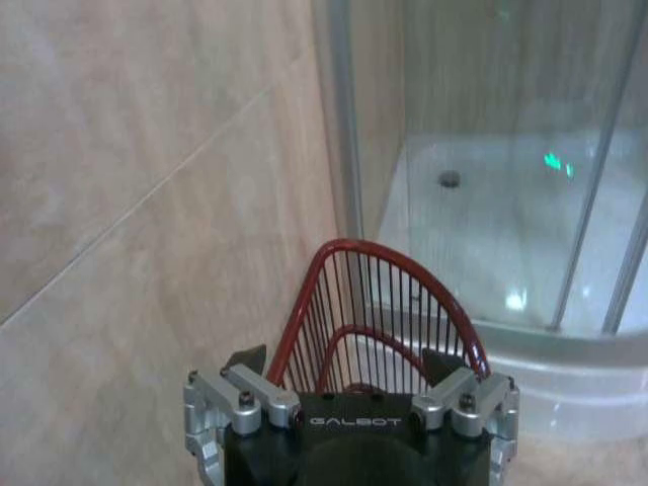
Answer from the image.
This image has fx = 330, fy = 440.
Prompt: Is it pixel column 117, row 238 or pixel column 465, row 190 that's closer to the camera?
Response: pixel column 117, row 238

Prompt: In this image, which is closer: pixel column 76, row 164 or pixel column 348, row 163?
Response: pixel column 76, row 164

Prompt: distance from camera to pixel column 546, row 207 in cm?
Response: 46 centimetres

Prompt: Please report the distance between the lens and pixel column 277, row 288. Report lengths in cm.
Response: 36 centimetres

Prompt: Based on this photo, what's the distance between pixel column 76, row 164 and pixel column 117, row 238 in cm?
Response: 4 centimetres

